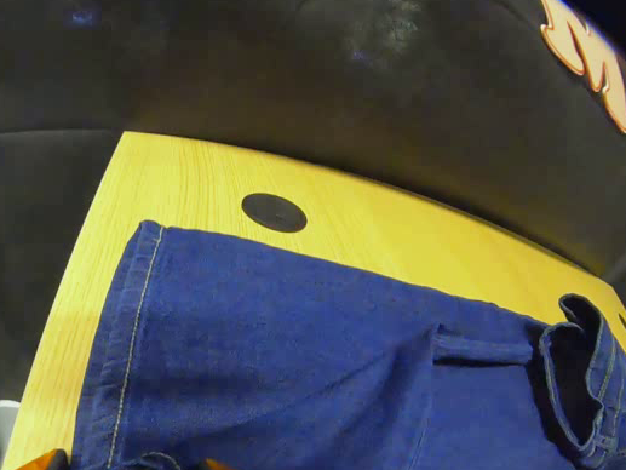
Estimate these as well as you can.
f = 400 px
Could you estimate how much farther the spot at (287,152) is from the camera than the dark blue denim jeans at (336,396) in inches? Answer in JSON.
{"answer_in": 10.0}
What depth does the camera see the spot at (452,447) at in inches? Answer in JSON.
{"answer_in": 6.8}
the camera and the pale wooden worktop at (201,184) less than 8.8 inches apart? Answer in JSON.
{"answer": false}
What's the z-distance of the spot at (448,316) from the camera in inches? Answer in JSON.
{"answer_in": 10.8}
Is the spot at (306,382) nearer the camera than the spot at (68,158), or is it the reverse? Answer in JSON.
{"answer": "spot at (306,382)"}
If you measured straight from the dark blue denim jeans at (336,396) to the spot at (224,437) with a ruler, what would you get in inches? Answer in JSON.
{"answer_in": 2.3}
